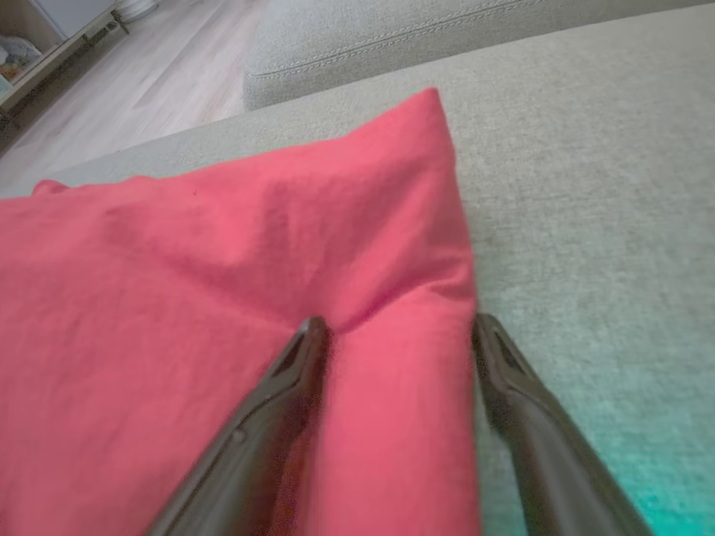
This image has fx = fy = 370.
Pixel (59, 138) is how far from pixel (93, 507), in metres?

2.027 metres

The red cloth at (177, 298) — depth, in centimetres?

10.3 centimetres

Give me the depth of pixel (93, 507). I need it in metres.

0.079 metres

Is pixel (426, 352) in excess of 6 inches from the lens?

Nope

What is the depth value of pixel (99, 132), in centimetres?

150.6 centimetres

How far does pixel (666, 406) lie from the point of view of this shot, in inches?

2.7 inches

